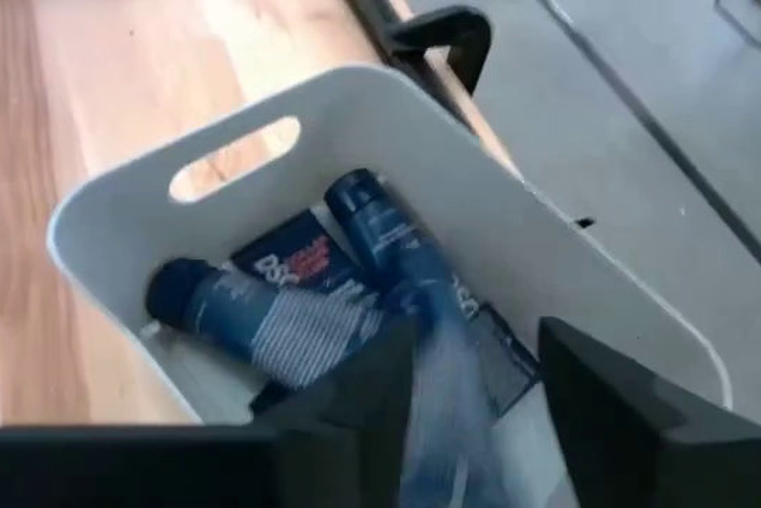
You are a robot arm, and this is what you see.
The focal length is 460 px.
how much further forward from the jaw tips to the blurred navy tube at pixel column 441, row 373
The blurred navy tube at pixel column 441, row 373 is 5.6 cm ahead.
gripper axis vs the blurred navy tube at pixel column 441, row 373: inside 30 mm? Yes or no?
no
